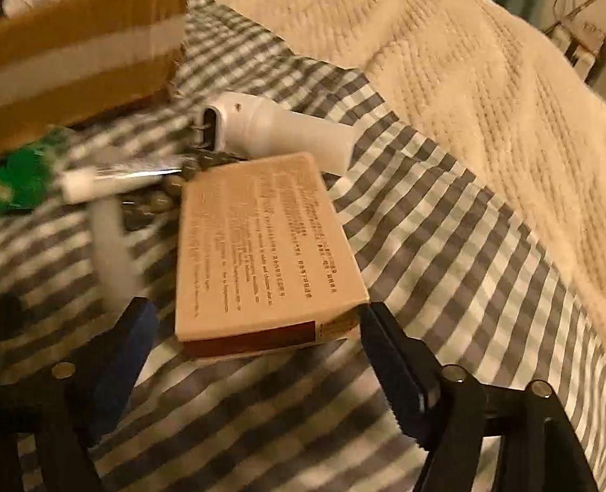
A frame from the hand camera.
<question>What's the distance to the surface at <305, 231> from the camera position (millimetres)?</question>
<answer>Somewhere near 145 mm.</answer>
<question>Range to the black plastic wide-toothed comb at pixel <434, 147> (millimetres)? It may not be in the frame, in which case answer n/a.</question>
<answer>n/a</answer>
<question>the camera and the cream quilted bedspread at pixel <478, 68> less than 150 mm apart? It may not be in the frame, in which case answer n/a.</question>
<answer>No</answer>
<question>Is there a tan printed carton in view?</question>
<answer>Yes</answer>
